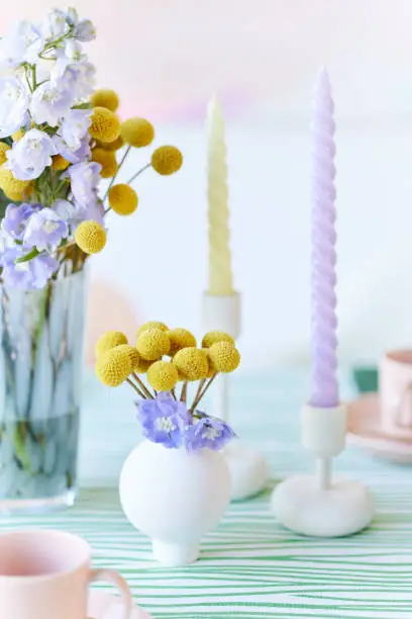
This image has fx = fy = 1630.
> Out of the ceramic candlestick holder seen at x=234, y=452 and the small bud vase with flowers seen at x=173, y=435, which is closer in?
Pretty sure it's the small bud vase with flowers.
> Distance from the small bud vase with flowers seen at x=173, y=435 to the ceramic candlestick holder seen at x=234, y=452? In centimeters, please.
It comes to 22.4 cm.
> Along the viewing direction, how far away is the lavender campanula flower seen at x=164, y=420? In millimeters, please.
I'd say 1255 mm.
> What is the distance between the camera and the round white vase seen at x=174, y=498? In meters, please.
It's about 1.252 m away.
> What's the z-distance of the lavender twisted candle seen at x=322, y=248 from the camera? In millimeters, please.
Around 1355 mm.
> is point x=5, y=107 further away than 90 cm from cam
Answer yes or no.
yes
